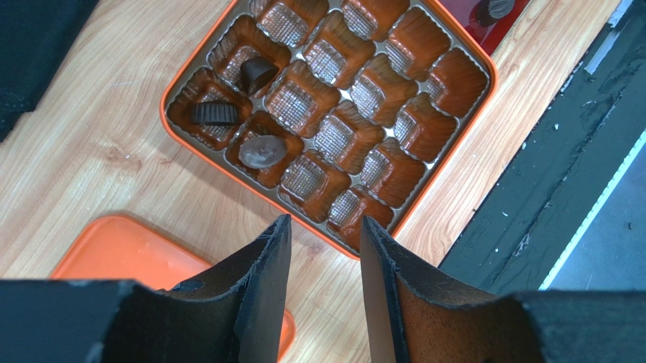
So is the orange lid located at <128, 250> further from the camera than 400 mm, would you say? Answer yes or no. No.
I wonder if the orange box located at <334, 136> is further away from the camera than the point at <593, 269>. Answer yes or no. No.
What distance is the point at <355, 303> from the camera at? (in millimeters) 306 mm.
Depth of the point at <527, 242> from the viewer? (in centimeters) 33.7 cm.
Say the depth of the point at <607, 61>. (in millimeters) 343 mm.
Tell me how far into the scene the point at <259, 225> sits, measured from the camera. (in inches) 10.8 in.
